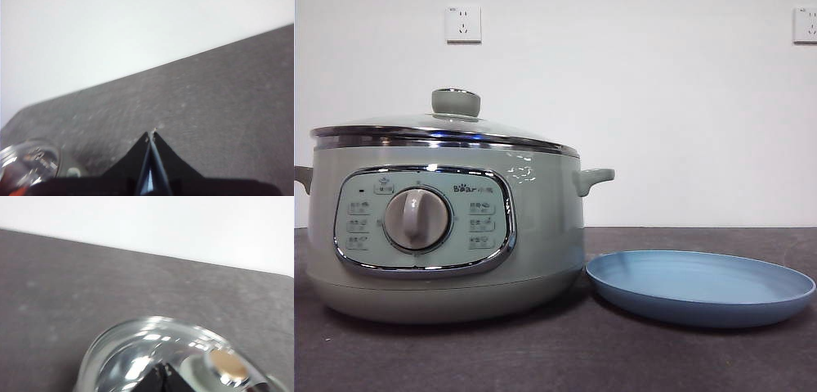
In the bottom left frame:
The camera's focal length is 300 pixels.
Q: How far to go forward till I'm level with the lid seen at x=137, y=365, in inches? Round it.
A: approx. 8 in
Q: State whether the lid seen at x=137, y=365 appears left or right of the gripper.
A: left
